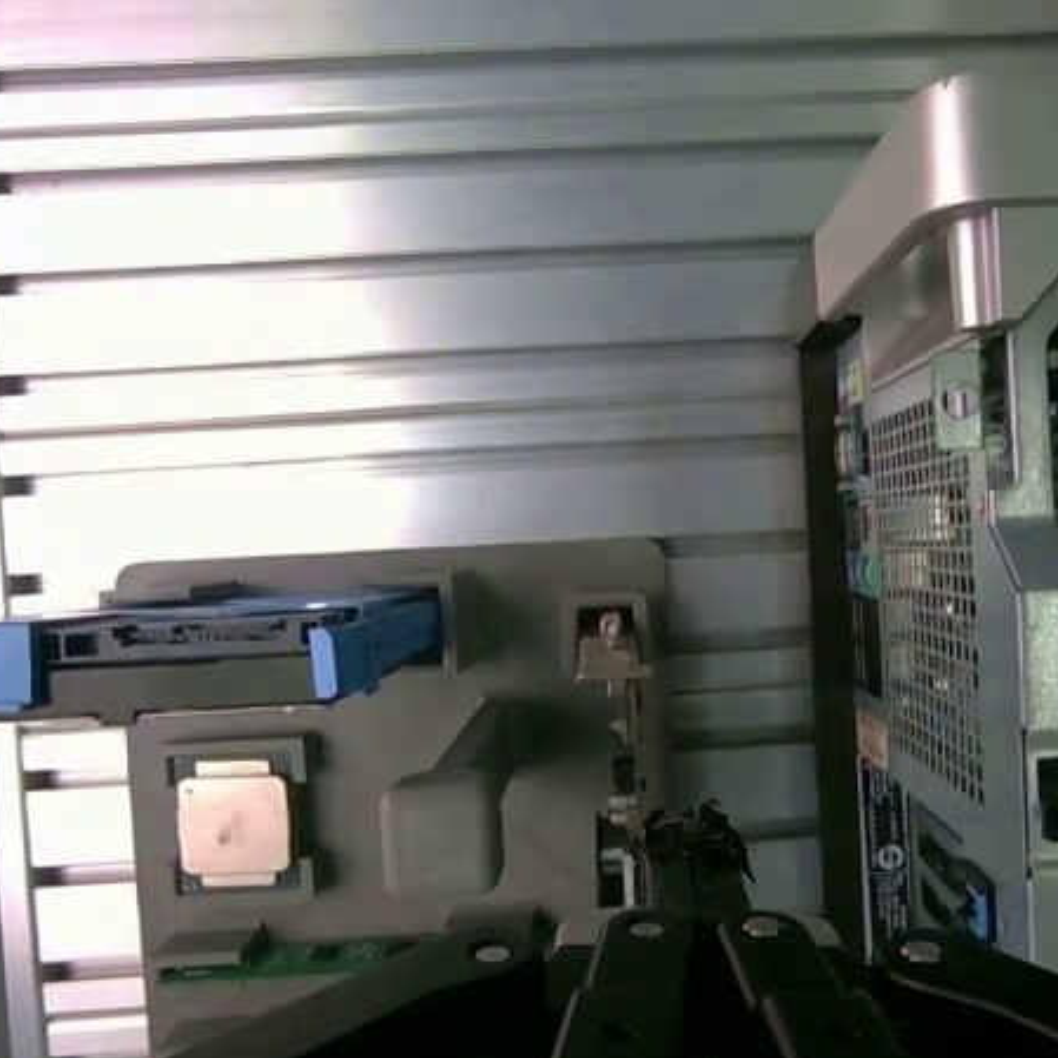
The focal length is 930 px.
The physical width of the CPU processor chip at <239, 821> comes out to 4.7 centimetres.
